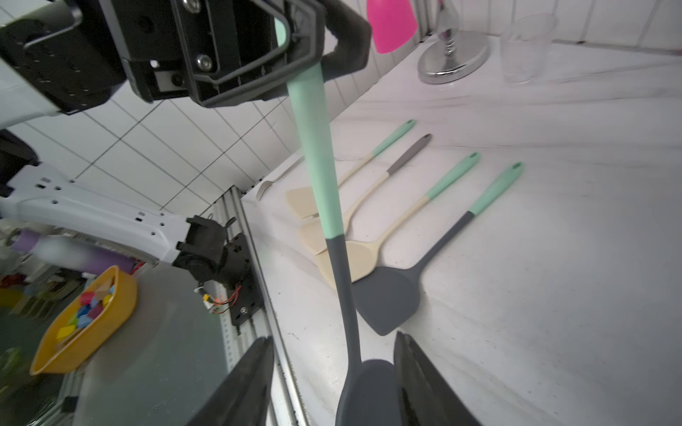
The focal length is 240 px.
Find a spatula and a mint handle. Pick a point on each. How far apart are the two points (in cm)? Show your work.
Spatula: at (363, 252), depth: about 39.4 cm
Mint handle: at (510, 175), depth: about 35.5 cm
Difference in the image plane: about 24.3 cm
Depth difference = 39.4 - 35.5 = 3.9 cm
Total distance = sqrt(difference in the image plane^2 + depth difference^2) = sqrt(24.3^2 + 3.9^2) = 24.6 cm
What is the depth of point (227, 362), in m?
0.415
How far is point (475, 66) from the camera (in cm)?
50.3
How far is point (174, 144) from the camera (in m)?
0.591
